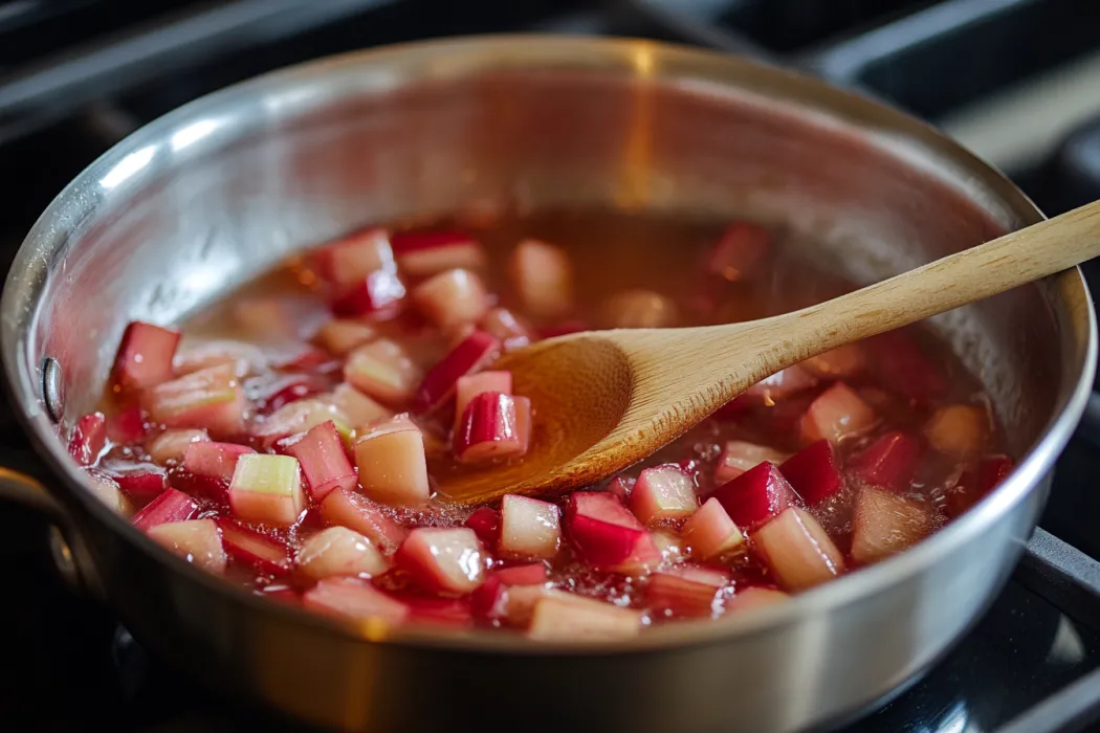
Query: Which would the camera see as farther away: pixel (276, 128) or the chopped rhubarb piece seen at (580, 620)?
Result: Pixel (276, 128)
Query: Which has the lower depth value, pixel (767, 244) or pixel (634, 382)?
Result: Pixel (634, 382)
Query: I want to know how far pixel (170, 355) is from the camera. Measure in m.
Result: Roughly 0.540 meters
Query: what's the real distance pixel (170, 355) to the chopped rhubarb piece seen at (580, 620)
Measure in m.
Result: Roughly 0.174 meters
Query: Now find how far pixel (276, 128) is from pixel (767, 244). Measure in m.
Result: Roughly 0.154 meters
